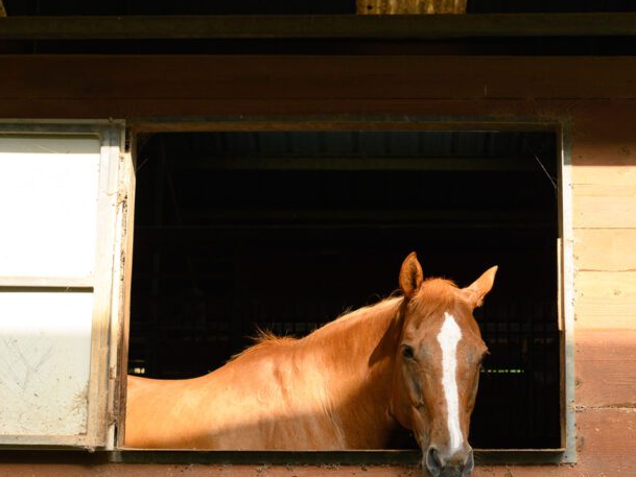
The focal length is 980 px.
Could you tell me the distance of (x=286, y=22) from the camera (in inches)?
142

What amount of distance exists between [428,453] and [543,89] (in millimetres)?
1449

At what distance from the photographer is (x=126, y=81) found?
3656 millimetres

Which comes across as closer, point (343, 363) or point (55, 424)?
point (55, 424)

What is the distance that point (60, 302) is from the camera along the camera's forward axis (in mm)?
3381

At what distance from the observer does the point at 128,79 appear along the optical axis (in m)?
3.66

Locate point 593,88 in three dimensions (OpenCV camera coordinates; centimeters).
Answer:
(101, -55, 369)

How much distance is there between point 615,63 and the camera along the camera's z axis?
3713 mm

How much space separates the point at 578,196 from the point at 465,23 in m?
0.75

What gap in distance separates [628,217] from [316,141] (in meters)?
3.57

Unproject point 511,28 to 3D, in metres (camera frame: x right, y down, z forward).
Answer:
(0.69, -0.75, 3.61)

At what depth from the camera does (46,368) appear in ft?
10.9

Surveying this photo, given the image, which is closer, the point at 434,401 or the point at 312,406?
the point at 434,401

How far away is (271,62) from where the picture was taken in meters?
3.69

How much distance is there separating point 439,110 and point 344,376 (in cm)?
110

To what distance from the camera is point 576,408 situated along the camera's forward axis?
3.41m

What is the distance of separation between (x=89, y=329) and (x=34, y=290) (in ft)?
0.78

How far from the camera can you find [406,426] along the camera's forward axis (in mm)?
3566

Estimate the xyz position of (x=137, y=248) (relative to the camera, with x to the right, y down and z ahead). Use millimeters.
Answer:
(-1470, 85, 7953)

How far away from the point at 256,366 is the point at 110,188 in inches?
41.1
